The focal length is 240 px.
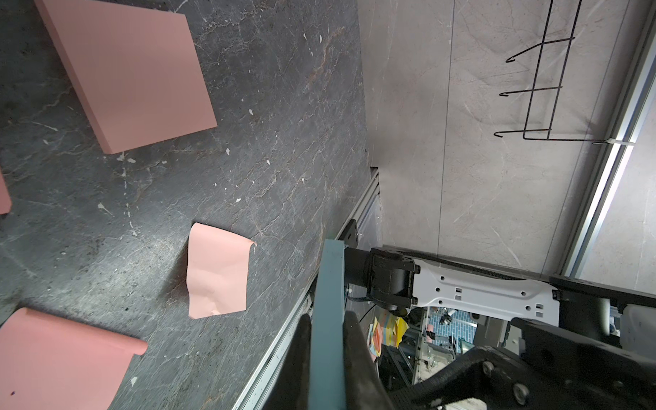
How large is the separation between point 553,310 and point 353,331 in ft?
1.278

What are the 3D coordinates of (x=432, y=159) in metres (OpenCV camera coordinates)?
(0.270, -0.110, 0.619)

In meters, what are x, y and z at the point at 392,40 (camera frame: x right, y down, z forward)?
(0.146, -0.348, 0.528)

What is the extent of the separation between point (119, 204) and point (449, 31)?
23.68 inches

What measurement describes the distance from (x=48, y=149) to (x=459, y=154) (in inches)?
26.03

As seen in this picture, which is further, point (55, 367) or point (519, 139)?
point (519, 139)

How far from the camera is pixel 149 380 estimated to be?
18.9 centimetres

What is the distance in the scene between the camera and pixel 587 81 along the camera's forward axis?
424 mm

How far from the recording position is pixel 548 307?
32.3cm

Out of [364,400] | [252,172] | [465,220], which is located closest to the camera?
[364,400]

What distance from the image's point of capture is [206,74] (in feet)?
0.660

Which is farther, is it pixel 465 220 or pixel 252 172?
pixel 465 220

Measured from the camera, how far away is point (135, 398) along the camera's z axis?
0.182 metres

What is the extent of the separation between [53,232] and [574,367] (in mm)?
264

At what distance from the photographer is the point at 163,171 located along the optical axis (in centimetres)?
18.0

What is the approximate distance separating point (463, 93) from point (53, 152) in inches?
24.65

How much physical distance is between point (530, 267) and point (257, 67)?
77.9 cm

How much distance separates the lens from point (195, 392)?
0.227 metres

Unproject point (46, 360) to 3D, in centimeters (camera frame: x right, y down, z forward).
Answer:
(-15.4, 7.9, 13.6)

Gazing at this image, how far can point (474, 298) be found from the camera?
352 millimetres

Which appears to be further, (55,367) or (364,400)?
(55,367)

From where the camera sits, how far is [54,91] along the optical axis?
126 mm

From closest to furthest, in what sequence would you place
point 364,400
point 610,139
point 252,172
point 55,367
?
point 364,400
point 55,367
point 252,172
point 610,139
